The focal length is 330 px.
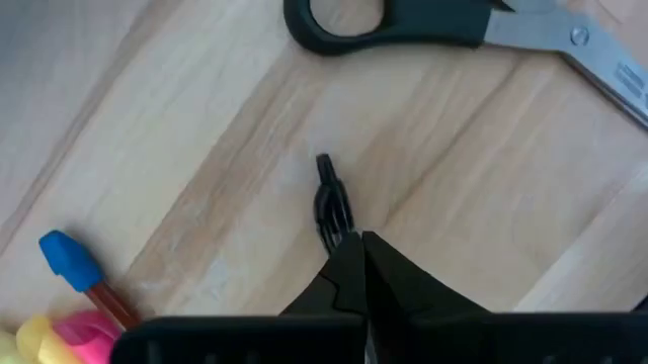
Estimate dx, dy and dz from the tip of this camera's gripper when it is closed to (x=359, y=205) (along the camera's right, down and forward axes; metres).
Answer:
(0.003, -0.011, 0.023)

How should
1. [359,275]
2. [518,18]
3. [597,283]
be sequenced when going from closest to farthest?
[359,275] → [518,18] → [597,283]

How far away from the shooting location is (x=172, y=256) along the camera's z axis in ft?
0.449

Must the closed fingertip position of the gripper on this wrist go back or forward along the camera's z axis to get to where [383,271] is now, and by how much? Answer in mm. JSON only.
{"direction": "back", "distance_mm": 33}

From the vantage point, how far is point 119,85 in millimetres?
124

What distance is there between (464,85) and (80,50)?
5.77 inches

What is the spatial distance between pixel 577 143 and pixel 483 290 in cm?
7.2

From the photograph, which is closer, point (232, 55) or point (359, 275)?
point (359, 275)

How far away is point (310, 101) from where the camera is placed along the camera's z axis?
0.416 ft

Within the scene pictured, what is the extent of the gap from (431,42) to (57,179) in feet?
0.513

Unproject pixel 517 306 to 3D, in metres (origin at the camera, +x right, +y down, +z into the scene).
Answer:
(0.085, 0.054, 0.144)

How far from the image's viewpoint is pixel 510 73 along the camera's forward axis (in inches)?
4.95

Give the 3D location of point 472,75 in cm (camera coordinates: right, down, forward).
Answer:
(5.6, -4.3, 12.6)

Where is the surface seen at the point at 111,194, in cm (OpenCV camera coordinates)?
(-8.7, 0.4, 13.2)

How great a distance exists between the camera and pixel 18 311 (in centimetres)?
14.0

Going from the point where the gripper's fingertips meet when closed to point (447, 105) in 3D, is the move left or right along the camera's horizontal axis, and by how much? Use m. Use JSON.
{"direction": "right", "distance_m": 0.037}

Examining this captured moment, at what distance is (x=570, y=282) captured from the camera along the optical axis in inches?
5.59

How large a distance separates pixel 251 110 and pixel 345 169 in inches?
1.70

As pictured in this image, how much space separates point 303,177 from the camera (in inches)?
5.12

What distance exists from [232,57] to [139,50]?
3.5 cm

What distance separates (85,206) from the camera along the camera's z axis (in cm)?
13.2

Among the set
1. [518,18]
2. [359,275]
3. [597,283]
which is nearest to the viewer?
[359,275]

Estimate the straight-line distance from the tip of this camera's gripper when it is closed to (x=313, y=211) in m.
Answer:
0.027

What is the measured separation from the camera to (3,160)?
0.129 m

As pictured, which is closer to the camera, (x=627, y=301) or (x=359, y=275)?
(x=359, y=275)

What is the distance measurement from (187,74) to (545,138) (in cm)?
14.3
